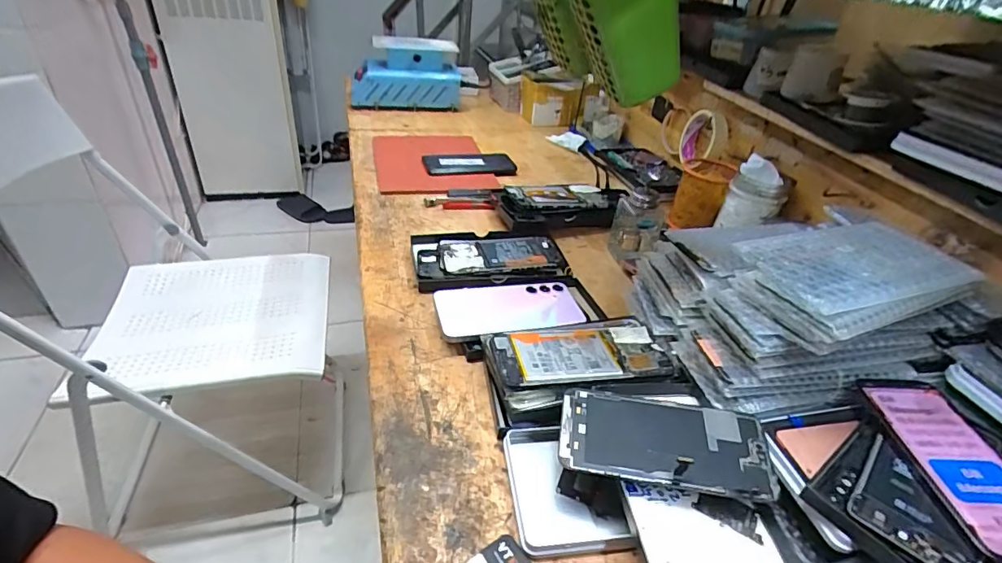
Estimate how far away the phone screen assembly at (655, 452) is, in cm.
38.5
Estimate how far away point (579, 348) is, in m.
0.462
